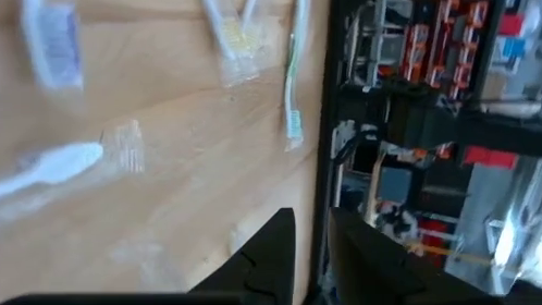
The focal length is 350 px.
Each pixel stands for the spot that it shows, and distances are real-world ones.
est. distance the spot at 279,60 to the spot at 446,66: 1.8 m.
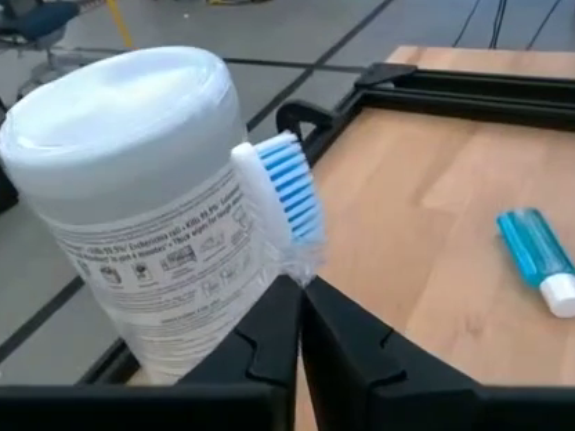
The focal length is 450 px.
est. distance the spot at 100,47 to the spot at 35,290: 2.7 m.
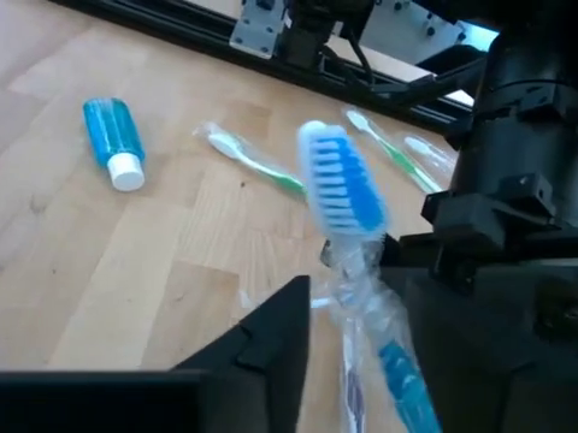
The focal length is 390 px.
est. distance the spot at 137,154 to the spot at 388,98: 0.3 m.
